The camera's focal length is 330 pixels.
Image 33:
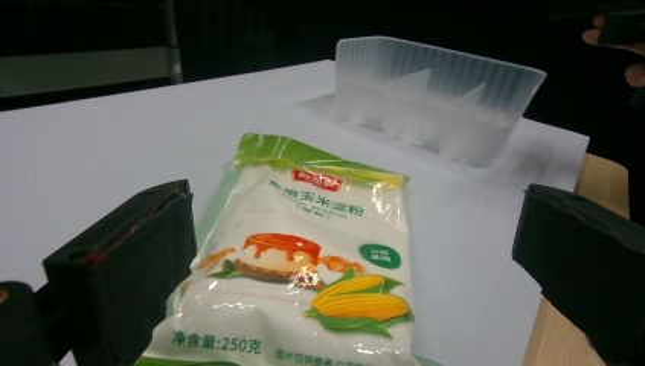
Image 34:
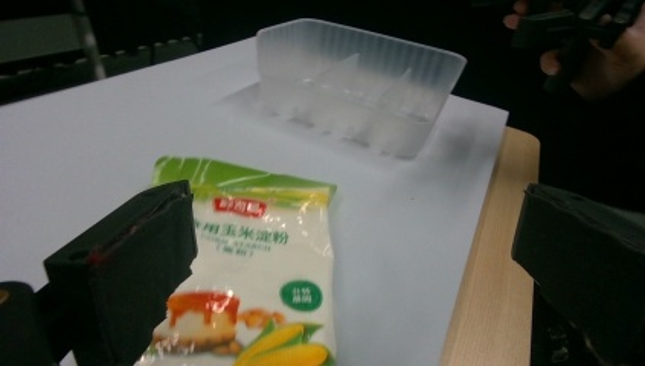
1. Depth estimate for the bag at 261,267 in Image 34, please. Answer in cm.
20.8
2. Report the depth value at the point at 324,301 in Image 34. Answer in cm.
19.3
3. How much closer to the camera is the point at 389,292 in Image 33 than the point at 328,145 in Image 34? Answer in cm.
22.0
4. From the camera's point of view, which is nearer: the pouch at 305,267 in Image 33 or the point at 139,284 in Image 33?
point at 139,284 in Image 33
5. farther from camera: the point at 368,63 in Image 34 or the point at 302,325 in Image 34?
point at 368,63 in Image 34
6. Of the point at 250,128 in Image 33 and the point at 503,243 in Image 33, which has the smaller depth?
point at 503,243 in Image 33
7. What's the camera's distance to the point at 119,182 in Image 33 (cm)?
27.0
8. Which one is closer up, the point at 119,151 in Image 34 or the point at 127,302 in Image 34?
point at 127,302 in Image 34
